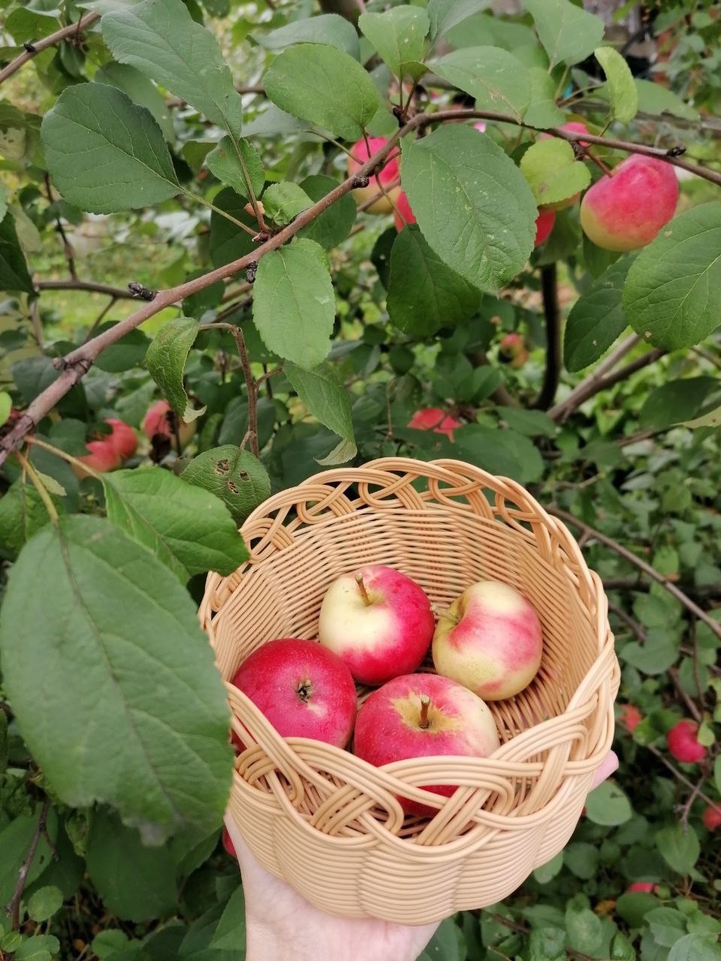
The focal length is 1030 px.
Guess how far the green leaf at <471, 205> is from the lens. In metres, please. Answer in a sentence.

The green leaf at <471, 205> is at a depth of 0.446 m.

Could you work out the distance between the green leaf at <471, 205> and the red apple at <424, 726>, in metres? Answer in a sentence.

The real-world distance between the green leaf at <471, 205> and the red apple at <424, 726> is approximately 0.247 m.

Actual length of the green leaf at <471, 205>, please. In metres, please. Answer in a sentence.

The overall length of the green leaf at <471, 205> works out to 0.071 m.

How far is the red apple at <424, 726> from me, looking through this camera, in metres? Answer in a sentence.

The camera sees the red apple at <424, 726> at a depth of 0.506 m.

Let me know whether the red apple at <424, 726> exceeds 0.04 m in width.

yes

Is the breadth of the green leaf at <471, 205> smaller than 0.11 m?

yes

